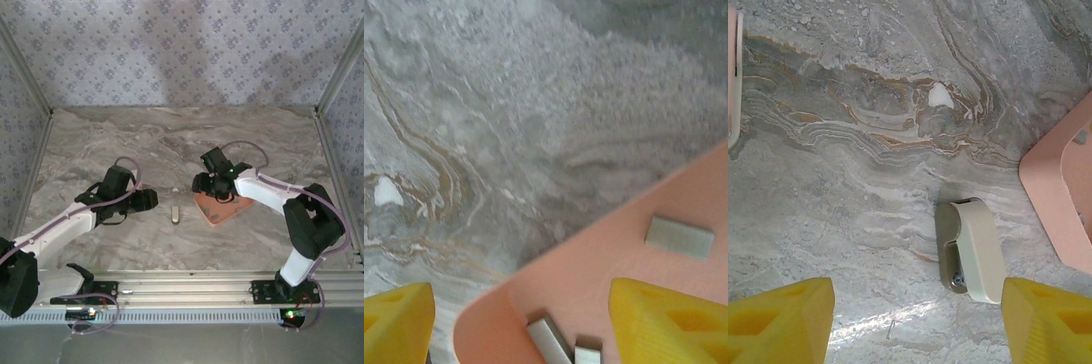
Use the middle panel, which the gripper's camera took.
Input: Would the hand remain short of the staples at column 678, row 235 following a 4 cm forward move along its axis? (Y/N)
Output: N.
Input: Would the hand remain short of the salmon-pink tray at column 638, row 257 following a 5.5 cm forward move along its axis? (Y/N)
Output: N.
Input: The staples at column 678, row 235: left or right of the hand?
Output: right
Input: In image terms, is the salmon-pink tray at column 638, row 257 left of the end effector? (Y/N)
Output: N.
